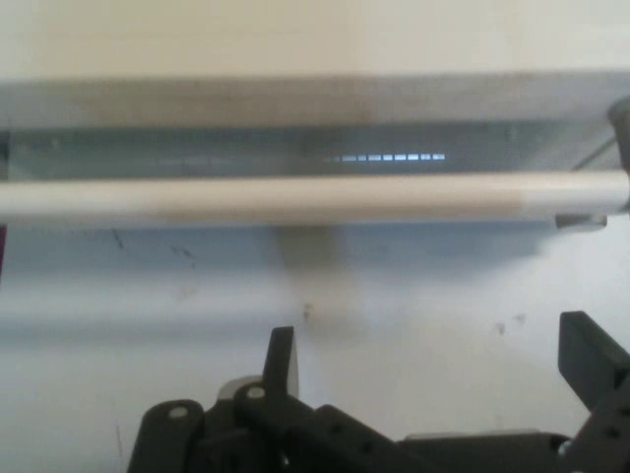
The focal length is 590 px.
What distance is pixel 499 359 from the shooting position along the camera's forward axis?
54.3cm

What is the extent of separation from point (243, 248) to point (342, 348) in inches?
5.10

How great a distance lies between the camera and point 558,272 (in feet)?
1.829

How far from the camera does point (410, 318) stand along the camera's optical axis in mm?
548

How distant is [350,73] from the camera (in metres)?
0.265

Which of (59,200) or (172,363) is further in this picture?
(172,363)

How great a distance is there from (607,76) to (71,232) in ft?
1.526

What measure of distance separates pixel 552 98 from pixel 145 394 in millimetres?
417

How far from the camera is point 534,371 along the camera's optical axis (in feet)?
1.776

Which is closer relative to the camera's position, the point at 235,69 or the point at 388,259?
the point at 235,69

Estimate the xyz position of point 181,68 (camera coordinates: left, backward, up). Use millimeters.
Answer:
(59, -266, 74)

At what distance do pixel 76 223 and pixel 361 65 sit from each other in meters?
0.151

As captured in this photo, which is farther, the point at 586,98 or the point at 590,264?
the point at 590,264

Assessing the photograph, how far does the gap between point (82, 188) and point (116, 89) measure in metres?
0.048

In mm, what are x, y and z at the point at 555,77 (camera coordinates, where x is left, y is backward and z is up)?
(-109, -272, 72)

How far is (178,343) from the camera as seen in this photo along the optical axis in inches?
21.32

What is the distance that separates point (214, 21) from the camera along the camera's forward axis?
10.63 inches

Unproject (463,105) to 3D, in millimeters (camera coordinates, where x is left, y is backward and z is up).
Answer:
(-72, -292, 63)

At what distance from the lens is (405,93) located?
28.0 cm

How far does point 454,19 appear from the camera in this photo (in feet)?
0.884

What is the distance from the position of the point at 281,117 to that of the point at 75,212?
10.8cm
